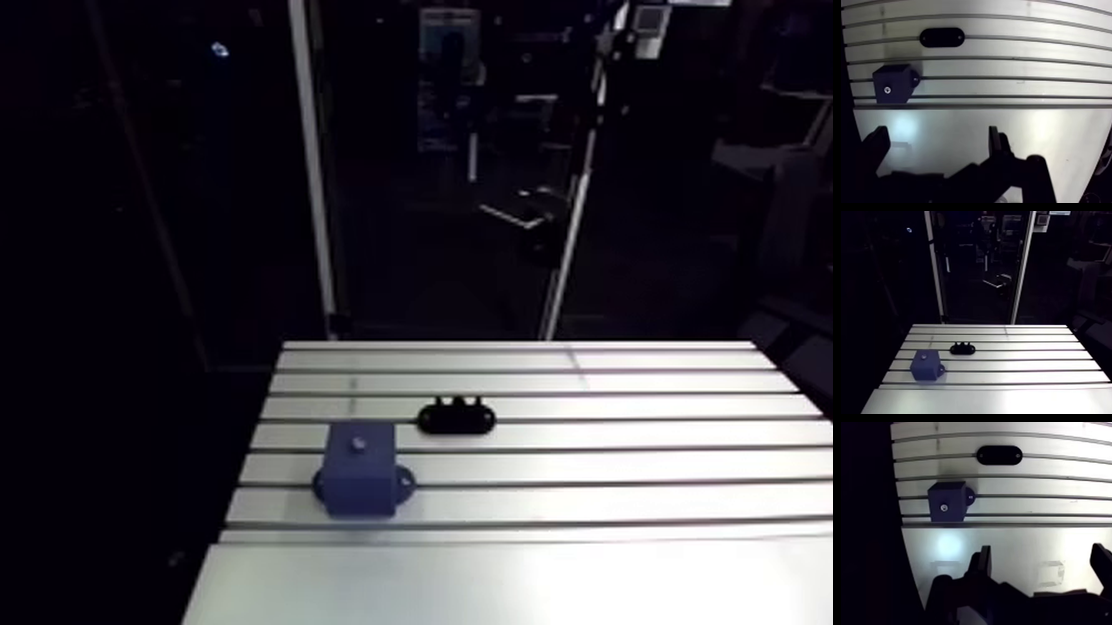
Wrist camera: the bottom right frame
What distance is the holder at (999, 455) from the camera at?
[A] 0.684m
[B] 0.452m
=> B
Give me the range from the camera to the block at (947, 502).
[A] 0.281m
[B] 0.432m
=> B
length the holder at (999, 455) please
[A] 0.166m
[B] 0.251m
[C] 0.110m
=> C
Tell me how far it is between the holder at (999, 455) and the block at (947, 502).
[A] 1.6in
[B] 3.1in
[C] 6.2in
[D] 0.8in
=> C
